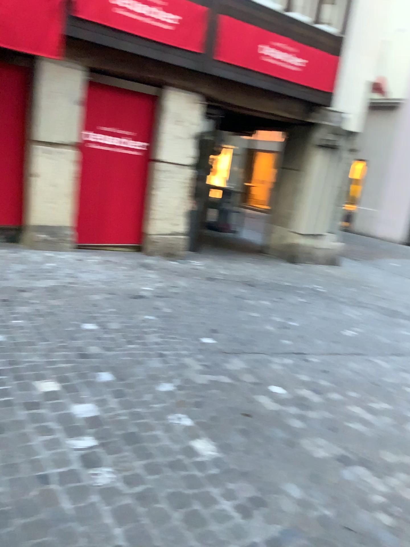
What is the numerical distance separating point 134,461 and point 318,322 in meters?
3.33

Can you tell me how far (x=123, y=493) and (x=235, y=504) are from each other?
1.52 ft

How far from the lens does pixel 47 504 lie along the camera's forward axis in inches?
66.2

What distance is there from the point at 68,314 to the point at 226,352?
1.31 metres

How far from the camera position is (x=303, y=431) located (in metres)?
2.60

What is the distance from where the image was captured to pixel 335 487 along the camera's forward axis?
214 cm

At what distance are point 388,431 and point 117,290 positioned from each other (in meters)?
2.76

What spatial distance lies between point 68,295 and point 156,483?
2502 millimetres

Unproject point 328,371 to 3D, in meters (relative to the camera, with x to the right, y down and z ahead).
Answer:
(1.00, 0.84, 3.63)

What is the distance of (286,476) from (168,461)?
0.56 metres

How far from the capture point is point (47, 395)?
2.43 meters

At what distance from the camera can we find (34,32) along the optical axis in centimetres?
416

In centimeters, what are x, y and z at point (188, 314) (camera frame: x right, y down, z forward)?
(-16, 45, 434)

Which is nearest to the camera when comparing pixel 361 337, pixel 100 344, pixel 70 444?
pixel 70 444

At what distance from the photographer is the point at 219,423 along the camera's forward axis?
2.51 m

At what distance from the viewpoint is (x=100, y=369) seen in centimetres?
285

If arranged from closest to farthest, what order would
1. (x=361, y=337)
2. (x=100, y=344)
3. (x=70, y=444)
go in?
(x=70, y=444), (x=100, y=344), (x=361, y=337)

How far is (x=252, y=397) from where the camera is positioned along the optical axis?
2910mm

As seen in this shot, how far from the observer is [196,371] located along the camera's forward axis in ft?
10.3

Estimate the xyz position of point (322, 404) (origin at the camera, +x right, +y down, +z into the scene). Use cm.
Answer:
(79, 91, 302)

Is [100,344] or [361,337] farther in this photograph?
[361,337]
